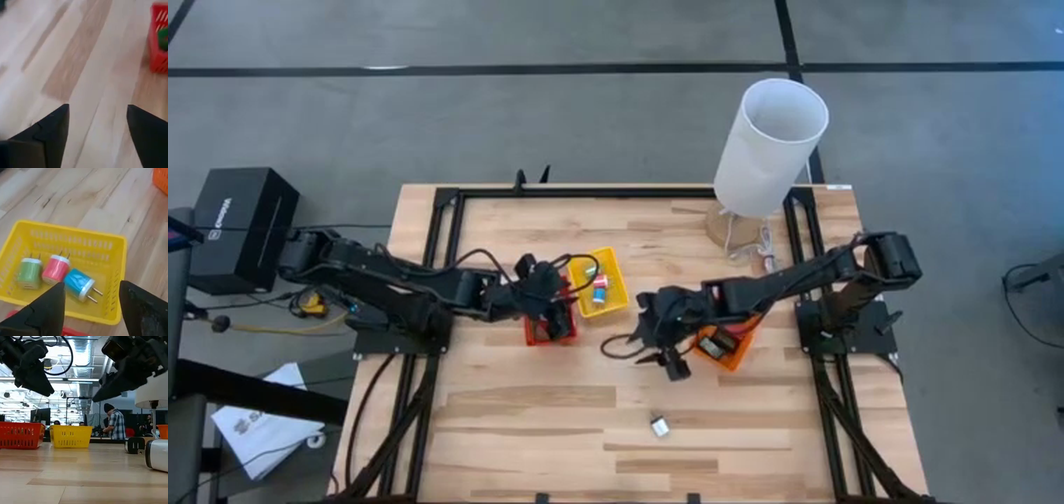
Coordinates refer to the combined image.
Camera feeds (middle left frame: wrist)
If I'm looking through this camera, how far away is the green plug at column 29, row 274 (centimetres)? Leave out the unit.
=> 23.8
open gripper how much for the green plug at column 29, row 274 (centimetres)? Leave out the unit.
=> 2.9
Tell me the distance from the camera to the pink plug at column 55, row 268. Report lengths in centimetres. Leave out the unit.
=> 24.3
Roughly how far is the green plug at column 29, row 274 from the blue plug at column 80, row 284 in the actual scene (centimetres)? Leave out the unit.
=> 6.7
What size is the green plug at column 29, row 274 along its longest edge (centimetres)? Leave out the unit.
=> 4.2
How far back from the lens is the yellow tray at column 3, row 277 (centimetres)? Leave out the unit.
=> 22.7
